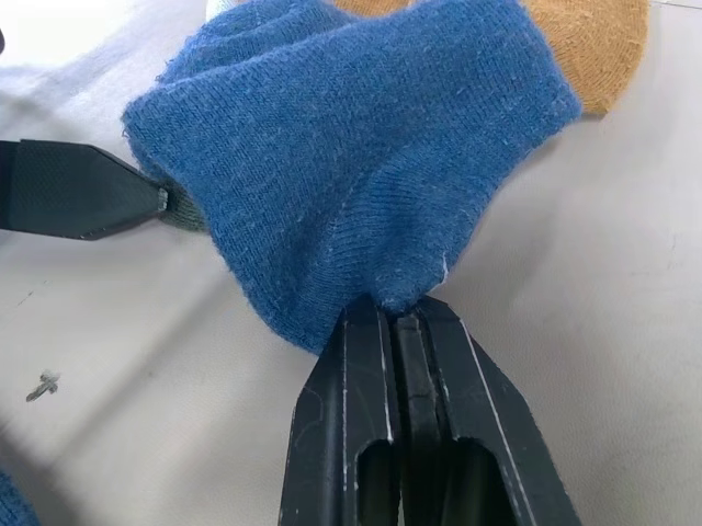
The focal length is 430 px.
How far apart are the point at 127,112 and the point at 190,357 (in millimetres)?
60

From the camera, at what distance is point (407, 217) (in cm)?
9.4

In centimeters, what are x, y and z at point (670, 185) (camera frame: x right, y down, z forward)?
(8.5, -2.0, 11.2)

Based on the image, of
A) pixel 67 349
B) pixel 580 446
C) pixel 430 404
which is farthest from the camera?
pixel 67 349

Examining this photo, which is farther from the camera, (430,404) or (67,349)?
(67,349)

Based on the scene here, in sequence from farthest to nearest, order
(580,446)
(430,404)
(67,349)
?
(67,349) > (580,446) > (430,404)

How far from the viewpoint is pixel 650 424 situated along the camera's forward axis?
0.287 feet

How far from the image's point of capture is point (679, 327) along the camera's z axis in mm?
96

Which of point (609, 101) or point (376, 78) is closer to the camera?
point (376, 78)

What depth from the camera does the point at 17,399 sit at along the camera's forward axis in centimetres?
11.0

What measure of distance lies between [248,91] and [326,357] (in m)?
0.06

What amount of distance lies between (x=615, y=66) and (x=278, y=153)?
0.340ft

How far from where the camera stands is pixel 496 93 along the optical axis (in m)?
0.10

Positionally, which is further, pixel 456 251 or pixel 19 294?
pixel 19 294

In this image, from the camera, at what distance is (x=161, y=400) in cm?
10.6

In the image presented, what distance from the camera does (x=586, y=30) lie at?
122 millimetres

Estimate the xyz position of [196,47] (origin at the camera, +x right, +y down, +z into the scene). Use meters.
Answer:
(-0.036, -0.052, 0.104)

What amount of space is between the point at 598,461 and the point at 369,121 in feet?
0.27

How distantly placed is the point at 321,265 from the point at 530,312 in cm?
5.1

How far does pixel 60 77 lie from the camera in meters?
0.19

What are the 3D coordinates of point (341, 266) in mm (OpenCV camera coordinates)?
(-1, 1, 93)

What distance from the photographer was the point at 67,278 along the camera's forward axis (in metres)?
0.13

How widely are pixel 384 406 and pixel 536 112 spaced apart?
0.07 meters
